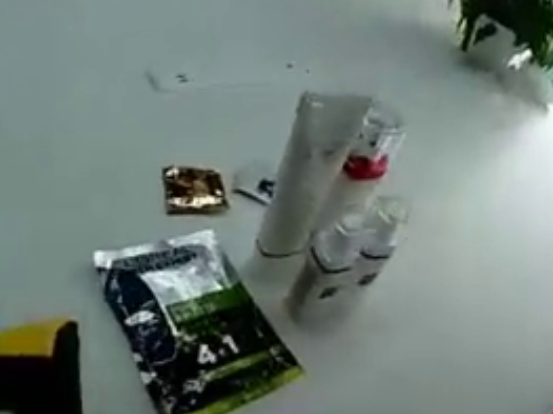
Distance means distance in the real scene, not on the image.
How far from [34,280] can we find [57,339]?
265 millimetres

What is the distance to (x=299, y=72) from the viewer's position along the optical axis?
69.4cm

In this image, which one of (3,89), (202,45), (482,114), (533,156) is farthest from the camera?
(482,114)

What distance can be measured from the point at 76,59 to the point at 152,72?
11.2 cm

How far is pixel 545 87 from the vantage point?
95.7 cm

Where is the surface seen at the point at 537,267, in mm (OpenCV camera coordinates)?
(331, 91, 502)

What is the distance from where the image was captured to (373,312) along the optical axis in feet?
1.316

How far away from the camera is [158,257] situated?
380 millimetres

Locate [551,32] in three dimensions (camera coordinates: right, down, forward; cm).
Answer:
(66.4, -40.9, 86.4)

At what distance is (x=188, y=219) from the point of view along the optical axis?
423mm

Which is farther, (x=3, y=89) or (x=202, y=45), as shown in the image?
(x=202, y=45)

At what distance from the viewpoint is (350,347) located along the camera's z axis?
1.208 feet

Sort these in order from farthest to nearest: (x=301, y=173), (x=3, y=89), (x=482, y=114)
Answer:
1. (x=482, y=114)
2. (x=3, y=89)
3. (x=301, y=173)

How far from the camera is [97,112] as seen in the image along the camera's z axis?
19.22 inches

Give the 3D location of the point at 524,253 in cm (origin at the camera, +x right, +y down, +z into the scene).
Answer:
(32.0, 7.2, 51.8)

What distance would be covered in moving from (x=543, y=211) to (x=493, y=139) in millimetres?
183

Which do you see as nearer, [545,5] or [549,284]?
[549,284]

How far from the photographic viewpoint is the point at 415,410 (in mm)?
333

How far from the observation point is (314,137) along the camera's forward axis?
0.294 meters

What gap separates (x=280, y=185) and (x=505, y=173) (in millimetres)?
494

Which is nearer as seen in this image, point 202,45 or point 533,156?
point 202,45

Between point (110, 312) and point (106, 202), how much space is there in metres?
0.117

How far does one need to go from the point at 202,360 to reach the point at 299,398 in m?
0.078
